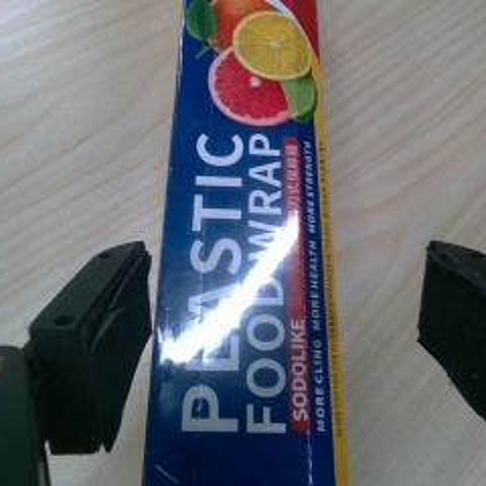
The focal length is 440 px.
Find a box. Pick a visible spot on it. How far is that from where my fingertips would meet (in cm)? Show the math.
Where the fingertips would meet: at (283, 268), depth ≈ 11.2 cm
Box: at (244, 410), depth ≈ 10.6 cm
Forward = object depth - fingertip depth = 10.6 - 11.2 = -0.6 cm
Right of the fingertips ≈ -1.0 cm
Down from the fingertips ≈ 3.4 cm
Straight-line distance = √(forward² + right² + down²) = √((-0.6)² + (-1.0)² + 3.4²) = 3.6 cm
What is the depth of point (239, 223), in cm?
12.3
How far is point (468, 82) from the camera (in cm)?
23.9
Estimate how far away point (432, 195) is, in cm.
20.6
